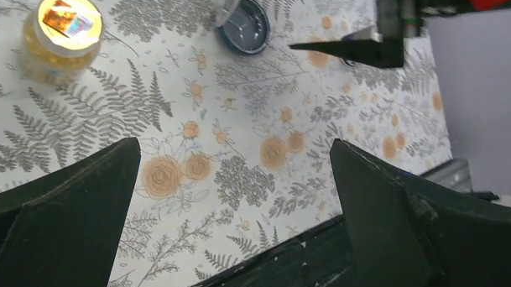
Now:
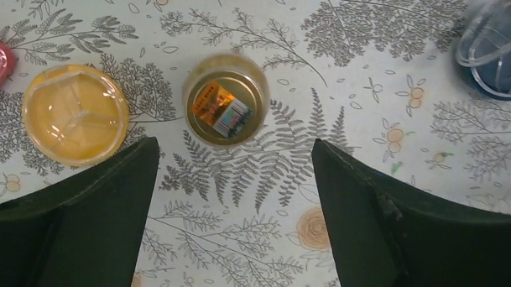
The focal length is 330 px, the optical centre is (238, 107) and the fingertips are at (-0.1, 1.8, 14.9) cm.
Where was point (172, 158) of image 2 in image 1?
[3, 135]
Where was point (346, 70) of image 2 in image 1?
[150, 45]
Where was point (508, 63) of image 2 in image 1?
[245, 35]
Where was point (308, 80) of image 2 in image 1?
[123, 53]
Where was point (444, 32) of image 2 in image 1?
[205, 18]
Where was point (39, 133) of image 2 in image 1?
out of view
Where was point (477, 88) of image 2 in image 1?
[234, 52]
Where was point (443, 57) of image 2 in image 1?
[210, 34]
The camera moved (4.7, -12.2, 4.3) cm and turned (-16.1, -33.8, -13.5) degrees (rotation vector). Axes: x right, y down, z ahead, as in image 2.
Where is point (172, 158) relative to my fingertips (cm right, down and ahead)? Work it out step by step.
Same point in image 1: (3, 135)
Lens distortion: small
Without the rotation = (3, 135) rotated by (16.1, 33.8, 13.5) degrees = (235, 17)
Shift in y = 17 − 158 = -141 px
Pixels from centre = 17 − 107 = -90 px
Depth = (focal length × move down − pixels from centre × move ahead) ÷ shift = (330 × (-12.2) − (-90) × 4.3) ÷ (-141) = (-4026 − (-387)) ÷ (-141) = -3639 ÷ (-141) = 25.8 cm
Right of the camera = (x − centre x) × depth ÷ focal length = (172 − 238) × 25.8 ÷ 330 = -5.2 cm
Down from the camera = (y − centre y) × depth ÷ focal length = (158 − 107) × 25.8 ÷ 330 = 4.0 cm
From the fingertips = (right, down, depth) − fingertips = (-5.2, 4.0, 25.8) − (-0.1, 1.8, 14.9) = (-5.1, 2.2, 10.9) cm
Between the fingers? no
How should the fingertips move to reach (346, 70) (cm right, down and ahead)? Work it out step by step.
Same point in image 1: (150, 45)
Lens distortion: small
Without the rotation = (150, 45) rotated by (16.1, 33.8, 13.5) degrees = (384, -63)
Shift in y = -63 − 70 = -133 px
Pixels from centre = -63 − 107 = -170 px
Depth = (focal length × move down − pixels from centre × move ahead) ÷ shift = (330 × (-12.2) − (-170) × 4.3) ÷ (-133) = (-4026 − (-731)) ÷ (-133) = -3295 ÷ (-133) = 24.8 cm
Right of the camera = (x − centre x) × depth ÷ focal length = (346 − 238) × 24.8 ÷ 330 = 8.1 cm
Down from the camera = (y − centre y) × depth ÷ focal length = (70 − 107) × 24.8 ÷ 330 = -2.8 cm
From the fingertips = (right, down, depth) − fingertips = (8.1, -2.8, 24.8) − (-0.1, 1.8, 14.9) = (8.2, -4.6, 9.9) cm
Between the fingers? no
